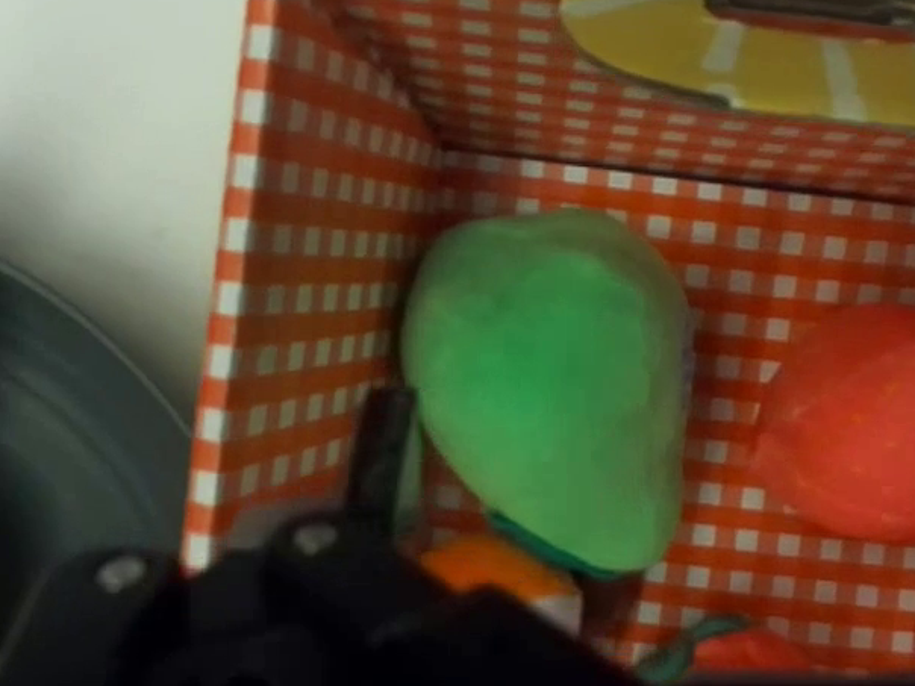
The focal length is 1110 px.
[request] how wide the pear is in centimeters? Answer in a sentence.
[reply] I'd estimate 6.0 centimetres.
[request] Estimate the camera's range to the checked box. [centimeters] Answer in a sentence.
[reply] The depth is 21.8 centimetres.
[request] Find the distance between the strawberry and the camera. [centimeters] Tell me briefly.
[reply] 22.1 centimetres from the camera.
